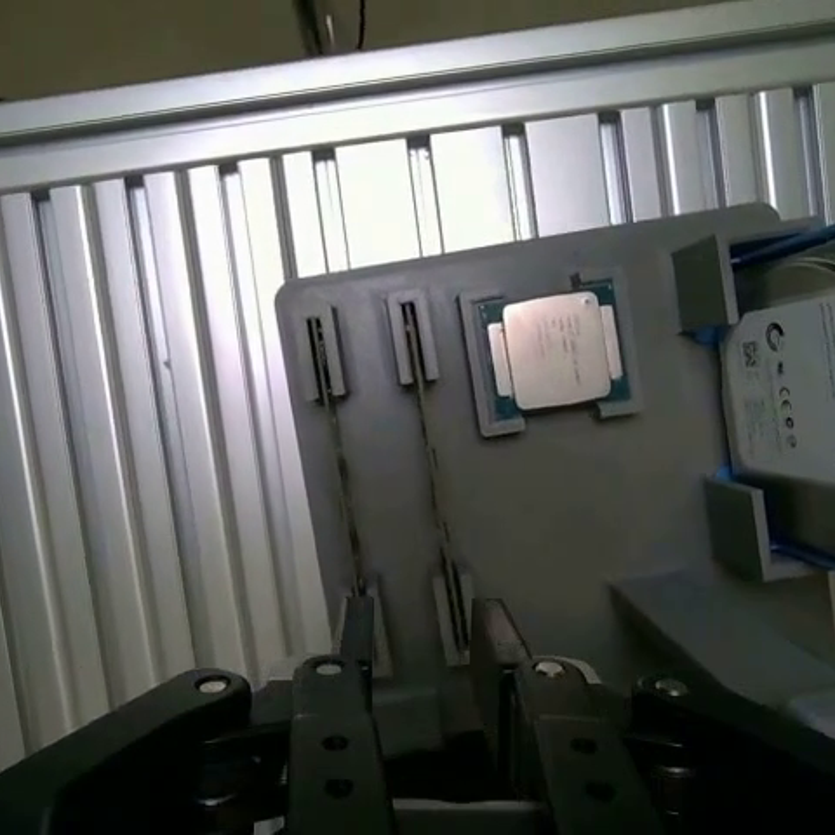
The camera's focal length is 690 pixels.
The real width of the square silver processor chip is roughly 1.5 in.
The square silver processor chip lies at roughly 10.4 in from the camera.
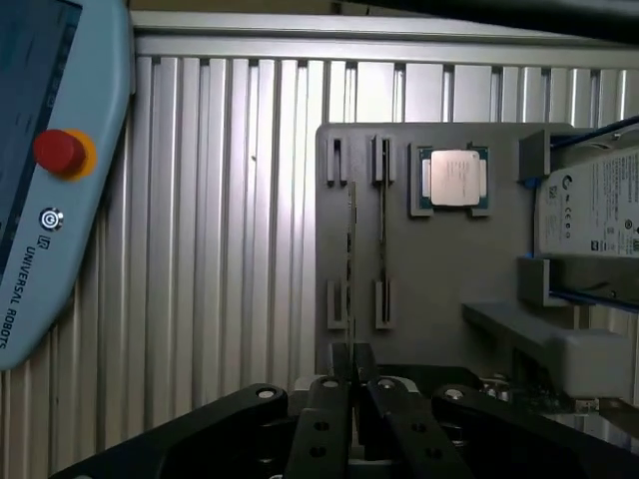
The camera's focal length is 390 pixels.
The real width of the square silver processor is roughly 1.9 in.
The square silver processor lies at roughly 11.7 in from the camera.
